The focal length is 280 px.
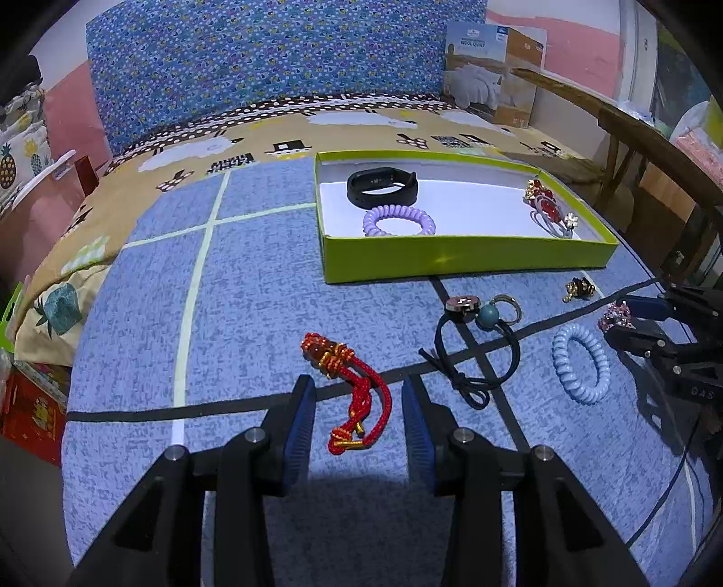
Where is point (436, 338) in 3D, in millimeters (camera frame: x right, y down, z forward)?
(41, 15, 141)

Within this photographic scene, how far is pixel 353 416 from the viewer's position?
0.112 m

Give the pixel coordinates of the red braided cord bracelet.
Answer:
(357, 398)

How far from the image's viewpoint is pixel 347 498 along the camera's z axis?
9.2cm

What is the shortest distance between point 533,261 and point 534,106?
143.9 centimetres

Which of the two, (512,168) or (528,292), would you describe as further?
(512,168)

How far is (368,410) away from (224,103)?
1.314 meters

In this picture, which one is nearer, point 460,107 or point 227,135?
point 227,135

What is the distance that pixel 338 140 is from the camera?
568 millimetres

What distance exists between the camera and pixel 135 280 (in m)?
0.166

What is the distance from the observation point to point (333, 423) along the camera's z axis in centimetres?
11.3

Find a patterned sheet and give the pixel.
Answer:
(361, 130)

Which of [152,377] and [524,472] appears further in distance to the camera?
[152,377]

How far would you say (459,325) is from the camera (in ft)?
0.488

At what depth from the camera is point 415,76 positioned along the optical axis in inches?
39.51

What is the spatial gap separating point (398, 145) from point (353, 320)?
21.91 inches

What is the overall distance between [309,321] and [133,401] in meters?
0.112

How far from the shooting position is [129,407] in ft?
0.345

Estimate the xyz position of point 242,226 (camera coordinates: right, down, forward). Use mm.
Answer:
(-95, -69, 208)
